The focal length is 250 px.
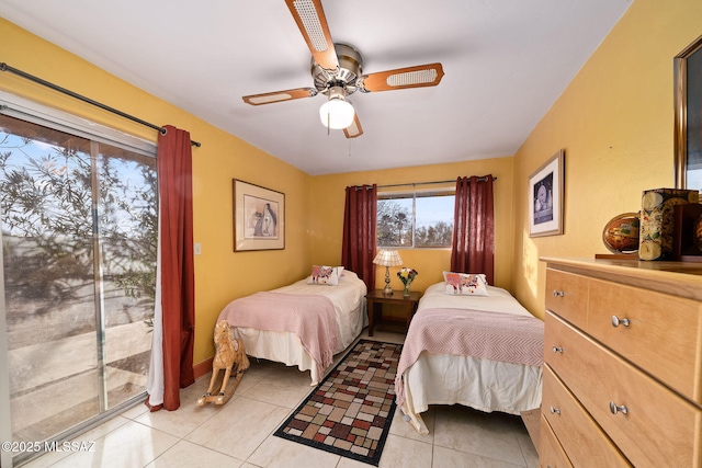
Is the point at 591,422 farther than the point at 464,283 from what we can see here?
No

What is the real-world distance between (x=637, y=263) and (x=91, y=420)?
2932 mm

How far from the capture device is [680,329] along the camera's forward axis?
46cm

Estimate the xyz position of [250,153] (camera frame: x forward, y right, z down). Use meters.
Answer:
(2.96, -1.18, -0.94)

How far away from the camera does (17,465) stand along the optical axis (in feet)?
4.51

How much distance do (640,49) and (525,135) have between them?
1.66 meters

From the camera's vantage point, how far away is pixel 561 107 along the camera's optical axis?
1.90 metres

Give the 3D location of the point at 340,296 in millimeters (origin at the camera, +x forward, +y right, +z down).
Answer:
(2832, -118, 706)

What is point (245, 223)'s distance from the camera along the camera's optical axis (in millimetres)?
2850

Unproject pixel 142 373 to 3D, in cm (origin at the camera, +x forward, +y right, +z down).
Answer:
(197, -164, 109)

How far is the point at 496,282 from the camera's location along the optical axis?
3400 mm

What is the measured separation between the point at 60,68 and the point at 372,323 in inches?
136

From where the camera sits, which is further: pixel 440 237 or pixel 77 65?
pixel 440 237

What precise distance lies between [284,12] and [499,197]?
10.5ft

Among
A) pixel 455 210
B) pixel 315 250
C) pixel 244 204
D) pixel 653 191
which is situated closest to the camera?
pixel 653 191

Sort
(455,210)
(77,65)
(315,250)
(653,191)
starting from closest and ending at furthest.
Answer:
(653,191), (77,65), (455,210), (315,250)

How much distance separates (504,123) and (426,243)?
6.10 ft

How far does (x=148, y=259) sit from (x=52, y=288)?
0.55 metres

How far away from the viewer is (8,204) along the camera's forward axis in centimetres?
135

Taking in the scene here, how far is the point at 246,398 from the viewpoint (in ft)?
6.62

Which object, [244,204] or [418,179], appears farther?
[418,179]

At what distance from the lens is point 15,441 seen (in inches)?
54.8

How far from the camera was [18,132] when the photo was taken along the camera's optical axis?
4.53 feet
